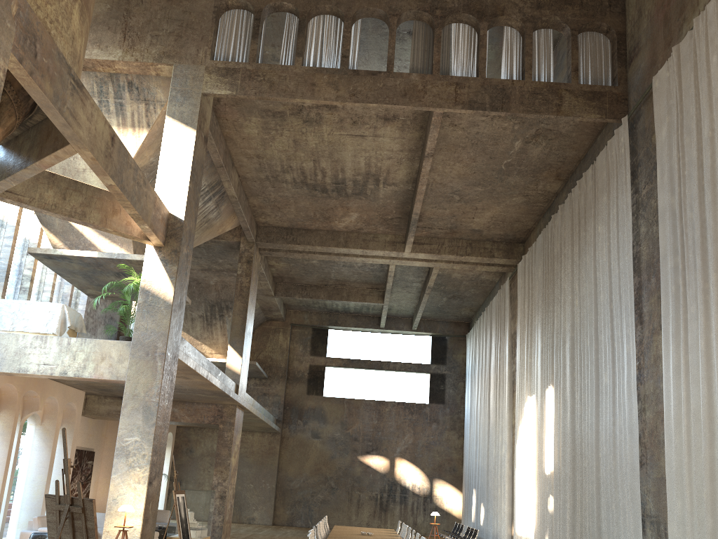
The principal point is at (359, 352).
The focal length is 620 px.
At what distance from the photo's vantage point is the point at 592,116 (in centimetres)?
1148

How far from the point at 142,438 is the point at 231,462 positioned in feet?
24.4

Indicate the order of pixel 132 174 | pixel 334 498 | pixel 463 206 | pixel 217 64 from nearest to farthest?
pixel 132 174, pixel 217 64, pixel 463 206, pixel 334 498

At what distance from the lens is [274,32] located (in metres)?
16.7

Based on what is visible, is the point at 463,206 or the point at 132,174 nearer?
the point at 132,174

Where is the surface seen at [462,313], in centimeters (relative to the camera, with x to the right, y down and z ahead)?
(442, -169, 2634)

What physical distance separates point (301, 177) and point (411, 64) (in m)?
4.50

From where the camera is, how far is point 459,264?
63.4 ft

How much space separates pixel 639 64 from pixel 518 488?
10422 millimetres

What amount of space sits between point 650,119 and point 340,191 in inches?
311

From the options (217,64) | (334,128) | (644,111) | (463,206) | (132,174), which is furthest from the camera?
(463,206)

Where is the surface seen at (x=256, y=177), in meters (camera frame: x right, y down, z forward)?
(-2.62, -4.49, 15.82)

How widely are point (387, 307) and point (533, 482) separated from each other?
1074cm

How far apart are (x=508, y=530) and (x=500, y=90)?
1201 cm

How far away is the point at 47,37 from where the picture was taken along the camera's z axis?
6.65m

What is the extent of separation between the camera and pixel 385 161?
14614 mm

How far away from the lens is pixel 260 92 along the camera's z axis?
11.5 meters

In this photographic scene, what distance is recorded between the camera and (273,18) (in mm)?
16185

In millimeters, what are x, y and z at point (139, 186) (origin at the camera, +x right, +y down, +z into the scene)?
(-3394, -2569, 9513)

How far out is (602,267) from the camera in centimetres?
1179

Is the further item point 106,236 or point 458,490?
point 458,490

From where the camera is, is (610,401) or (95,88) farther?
(95,88)

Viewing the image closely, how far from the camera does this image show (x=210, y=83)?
11.6 metres
